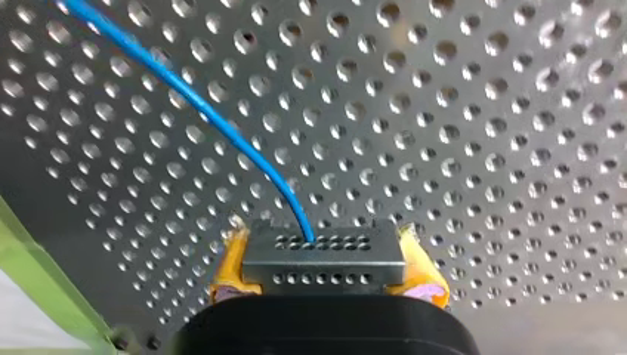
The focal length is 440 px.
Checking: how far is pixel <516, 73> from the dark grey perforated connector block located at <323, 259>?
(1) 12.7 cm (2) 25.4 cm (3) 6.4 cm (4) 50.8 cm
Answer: 1
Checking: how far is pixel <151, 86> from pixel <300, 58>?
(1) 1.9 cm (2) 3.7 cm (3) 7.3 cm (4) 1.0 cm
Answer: 3
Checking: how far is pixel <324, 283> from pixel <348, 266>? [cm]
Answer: 0.8 cm.
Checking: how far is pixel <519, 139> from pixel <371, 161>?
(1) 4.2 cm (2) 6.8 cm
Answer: 2
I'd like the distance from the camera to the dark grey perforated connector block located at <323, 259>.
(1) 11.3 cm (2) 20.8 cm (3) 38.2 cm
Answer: 1
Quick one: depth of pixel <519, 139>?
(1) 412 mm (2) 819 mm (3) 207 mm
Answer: 3
